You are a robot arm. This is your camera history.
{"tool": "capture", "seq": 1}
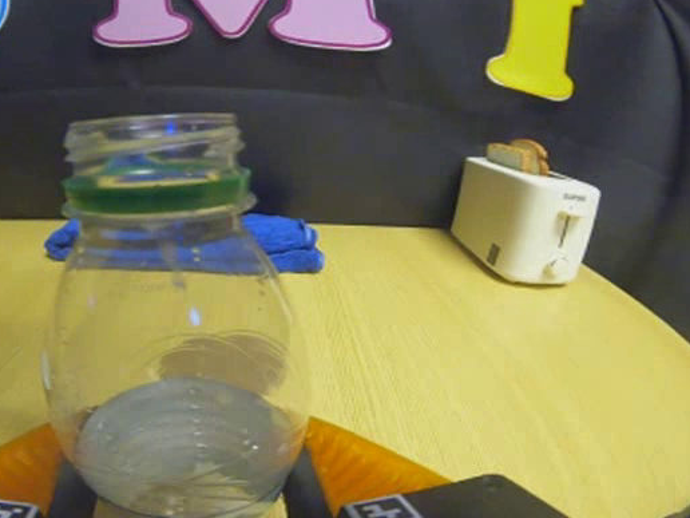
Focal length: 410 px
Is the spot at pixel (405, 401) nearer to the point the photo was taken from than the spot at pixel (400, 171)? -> yes
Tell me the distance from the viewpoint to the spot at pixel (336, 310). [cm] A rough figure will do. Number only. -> 42
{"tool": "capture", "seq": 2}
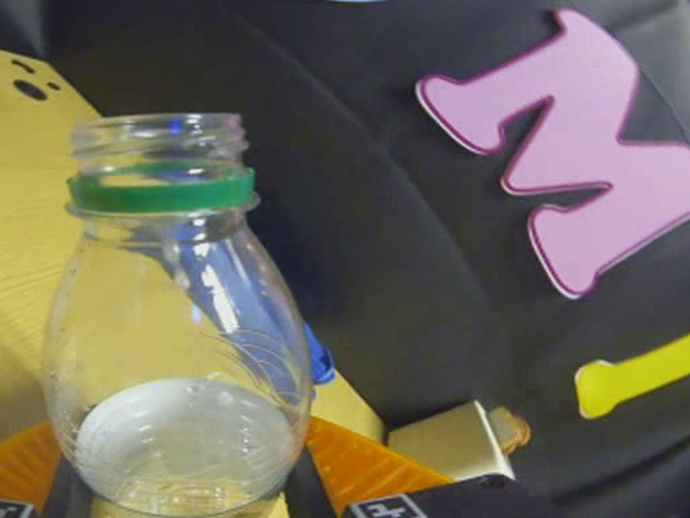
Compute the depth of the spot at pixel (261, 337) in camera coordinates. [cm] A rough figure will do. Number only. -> 9
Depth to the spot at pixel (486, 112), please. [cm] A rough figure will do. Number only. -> 44
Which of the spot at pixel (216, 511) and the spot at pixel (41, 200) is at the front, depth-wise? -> spot at pixel (216, 511)
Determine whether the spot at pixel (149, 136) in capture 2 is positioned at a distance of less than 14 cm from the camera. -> yes
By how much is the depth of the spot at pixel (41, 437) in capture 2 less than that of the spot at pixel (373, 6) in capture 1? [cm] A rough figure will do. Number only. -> 36
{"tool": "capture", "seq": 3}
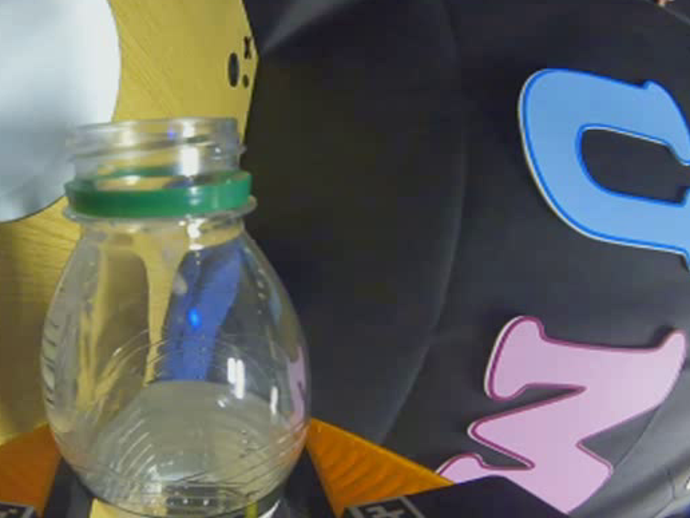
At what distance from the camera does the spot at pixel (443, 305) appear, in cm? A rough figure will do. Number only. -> 49
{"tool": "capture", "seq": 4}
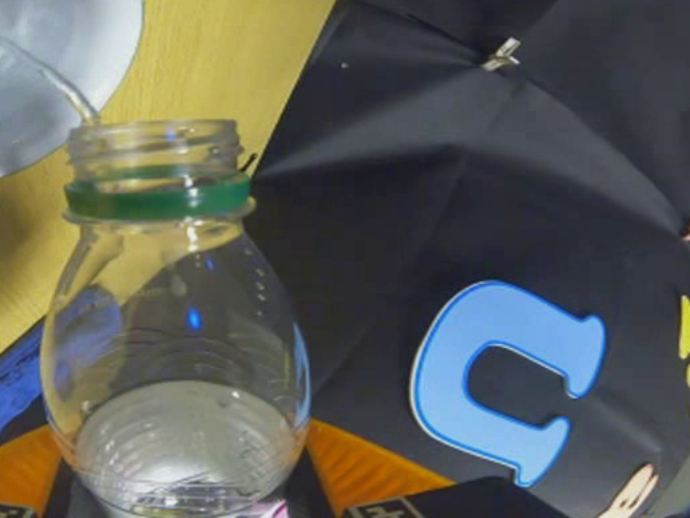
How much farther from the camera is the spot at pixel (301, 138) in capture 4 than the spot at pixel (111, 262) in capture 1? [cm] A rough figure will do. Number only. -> 59
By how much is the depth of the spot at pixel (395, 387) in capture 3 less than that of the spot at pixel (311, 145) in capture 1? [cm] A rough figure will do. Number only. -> 12
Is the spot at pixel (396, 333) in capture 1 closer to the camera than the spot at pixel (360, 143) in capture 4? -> yes
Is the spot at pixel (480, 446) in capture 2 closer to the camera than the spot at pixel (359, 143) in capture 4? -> yes
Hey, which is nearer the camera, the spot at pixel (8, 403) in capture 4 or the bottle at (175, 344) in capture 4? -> bottle at (175, 344) in capture 4
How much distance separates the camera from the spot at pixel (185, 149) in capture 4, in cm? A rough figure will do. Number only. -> 7
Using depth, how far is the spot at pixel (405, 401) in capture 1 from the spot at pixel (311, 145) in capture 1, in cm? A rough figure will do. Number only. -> 44
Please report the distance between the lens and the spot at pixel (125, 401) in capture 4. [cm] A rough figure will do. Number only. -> 7
